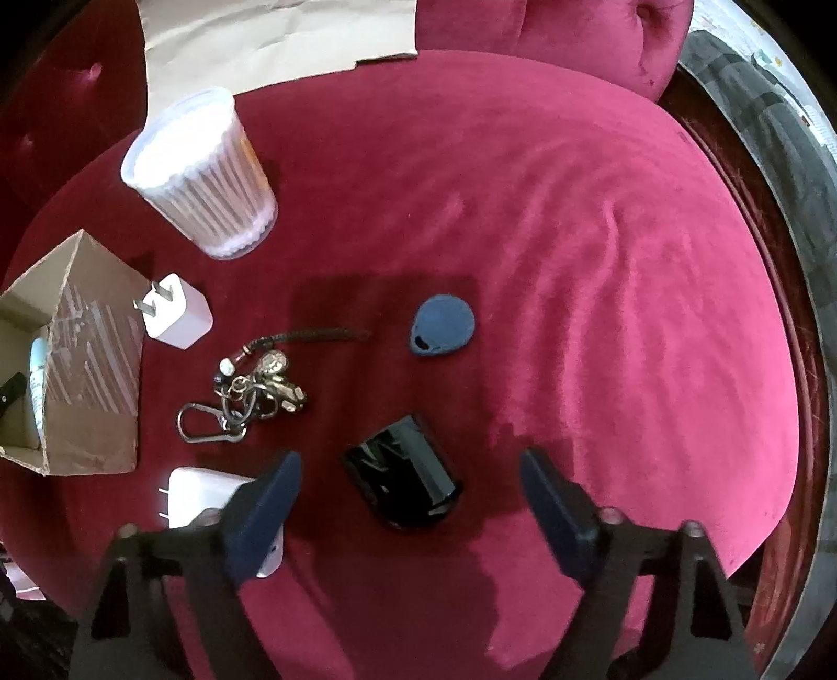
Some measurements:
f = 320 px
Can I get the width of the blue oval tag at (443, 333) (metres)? For the blue oval tag at (443, 333), the width is 0.029 metres.
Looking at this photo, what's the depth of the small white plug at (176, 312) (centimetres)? The range from the camera to the small white plug at (176, 312) is 12.0 centimetres.
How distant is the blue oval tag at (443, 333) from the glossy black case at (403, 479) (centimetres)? The real-world distance between the glossy black case at (403, 479) and the blue oval tag at (443, 333) is approximately 6.8 centimetres.
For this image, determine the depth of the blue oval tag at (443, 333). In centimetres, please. Seen from the camera, the blue oval tag at (443, 333) lies at a depth of 14.4 centimetres.
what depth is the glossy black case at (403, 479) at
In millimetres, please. The estimated depth of the glossy black case at (403, 479) from the camera is 106 millimetres.
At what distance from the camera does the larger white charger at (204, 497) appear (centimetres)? The estimated depth of the larger white charger at (204, 497) from the camera is 10.4 centimetres.
